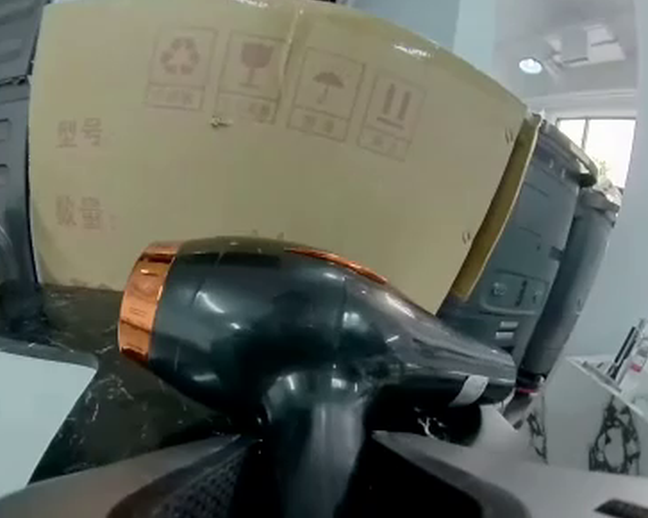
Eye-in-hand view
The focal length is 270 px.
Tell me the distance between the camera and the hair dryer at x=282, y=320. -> 92 millimeters
